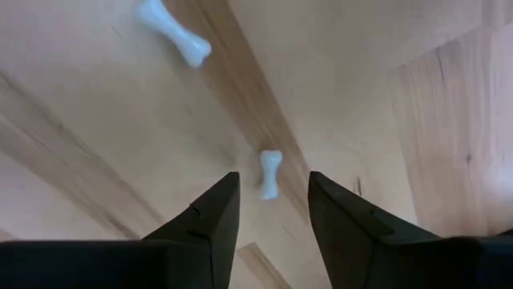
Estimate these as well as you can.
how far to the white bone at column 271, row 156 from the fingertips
roughly 0.5 in
